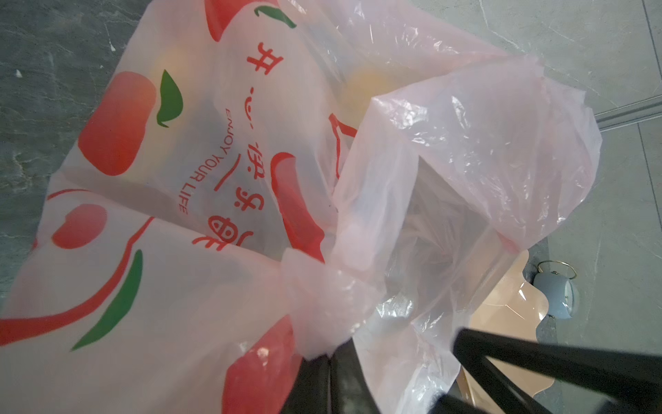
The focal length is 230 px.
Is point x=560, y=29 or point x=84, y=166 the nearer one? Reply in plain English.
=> Point x=84, y=166 is closer.
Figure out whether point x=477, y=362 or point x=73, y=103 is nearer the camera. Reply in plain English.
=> The closer one is point x=477, y=362.
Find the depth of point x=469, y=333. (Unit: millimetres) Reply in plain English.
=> Maybe 116 mm.
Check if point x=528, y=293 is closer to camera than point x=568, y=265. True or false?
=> true
